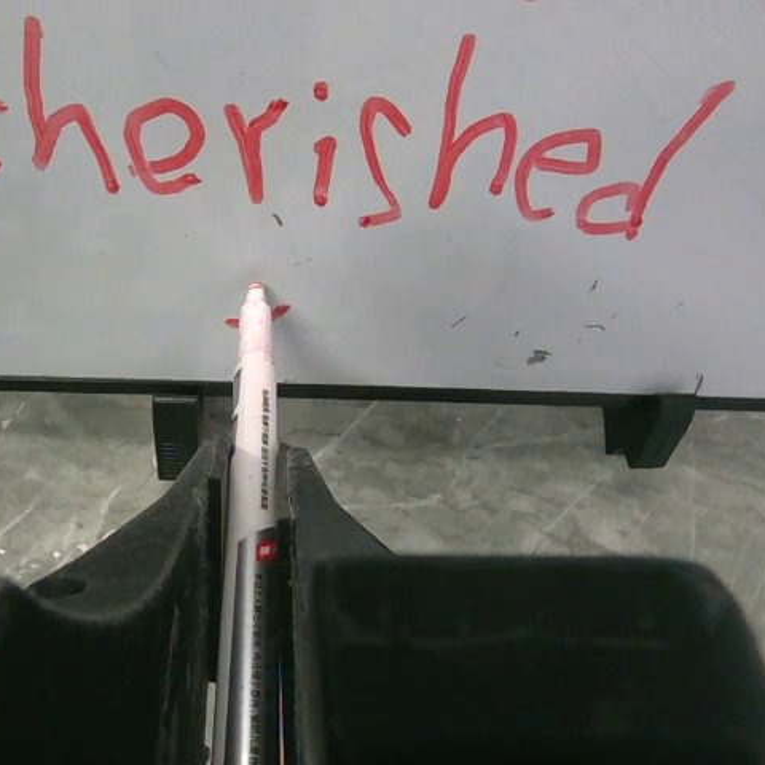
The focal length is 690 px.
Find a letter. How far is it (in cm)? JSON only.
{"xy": [149, 168], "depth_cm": 16.0}
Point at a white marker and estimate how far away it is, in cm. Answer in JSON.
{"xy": [247, 670], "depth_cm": 10.5}
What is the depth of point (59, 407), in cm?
22.7
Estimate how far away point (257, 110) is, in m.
0.152
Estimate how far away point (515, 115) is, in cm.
15.4
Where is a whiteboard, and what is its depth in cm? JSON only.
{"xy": [674, 235], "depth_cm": 17.3}
